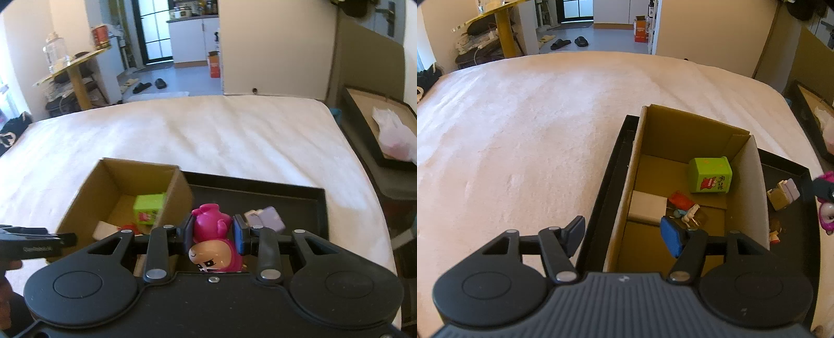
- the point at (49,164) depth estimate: 48 centimetres.
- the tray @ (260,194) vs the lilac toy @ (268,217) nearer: The lilac toy.
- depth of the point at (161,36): 258 centimetres.
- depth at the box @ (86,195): 26 centimetres.
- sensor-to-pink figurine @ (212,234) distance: 11 centimetres.
